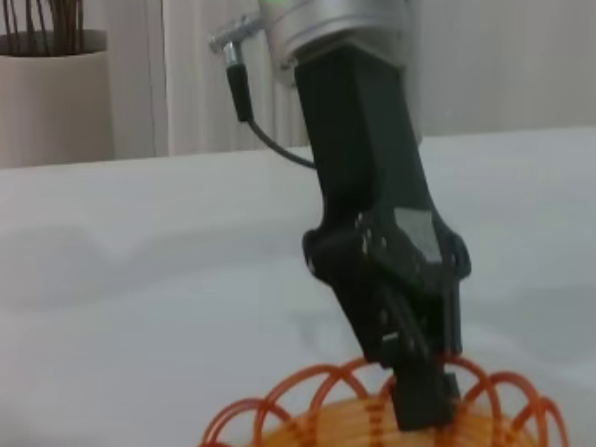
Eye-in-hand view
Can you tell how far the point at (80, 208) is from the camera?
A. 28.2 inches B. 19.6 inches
A
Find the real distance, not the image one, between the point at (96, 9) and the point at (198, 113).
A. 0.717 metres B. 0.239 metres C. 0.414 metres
A
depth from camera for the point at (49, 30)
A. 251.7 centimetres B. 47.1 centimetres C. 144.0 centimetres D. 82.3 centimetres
A
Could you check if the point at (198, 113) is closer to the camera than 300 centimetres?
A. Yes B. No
A
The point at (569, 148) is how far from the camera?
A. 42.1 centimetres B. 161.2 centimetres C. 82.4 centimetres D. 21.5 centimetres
C
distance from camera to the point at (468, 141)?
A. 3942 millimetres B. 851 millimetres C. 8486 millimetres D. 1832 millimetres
B
